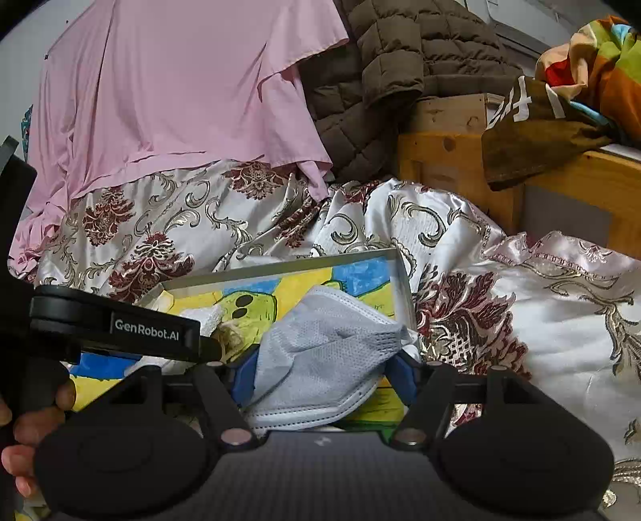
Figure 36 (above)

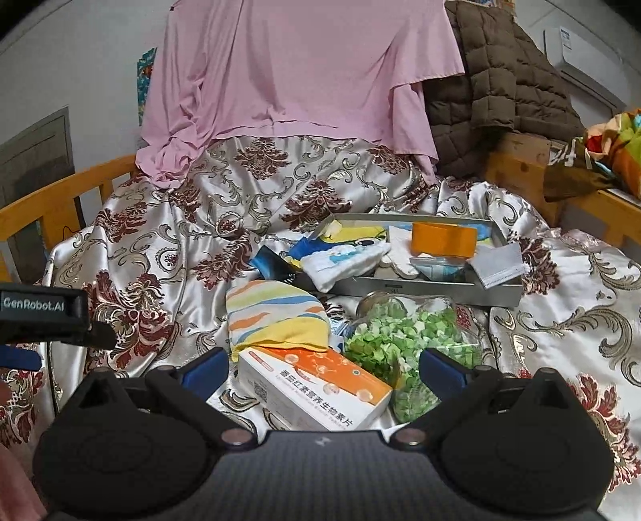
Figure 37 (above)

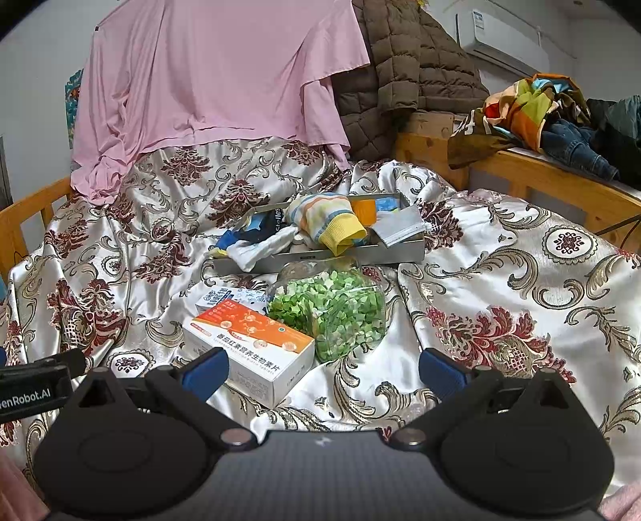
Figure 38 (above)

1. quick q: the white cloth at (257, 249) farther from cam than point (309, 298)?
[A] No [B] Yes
B
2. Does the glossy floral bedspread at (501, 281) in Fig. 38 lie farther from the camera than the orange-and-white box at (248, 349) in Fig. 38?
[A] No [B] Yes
B
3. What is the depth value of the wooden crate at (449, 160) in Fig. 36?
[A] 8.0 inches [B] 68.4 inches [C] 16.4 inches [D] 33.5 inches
C
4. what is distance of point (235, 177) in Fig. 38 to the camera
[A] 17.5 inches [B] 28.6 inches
B
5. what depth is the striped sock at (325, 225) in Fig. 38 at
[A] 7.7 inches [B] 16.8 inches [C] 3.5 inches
B
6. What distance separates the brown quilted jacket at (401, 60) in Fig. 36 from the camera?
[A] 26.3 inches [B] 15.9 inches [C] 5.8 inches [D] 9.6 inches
B
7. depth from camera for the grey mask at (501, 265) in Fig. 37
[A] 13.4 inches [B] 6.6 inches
A
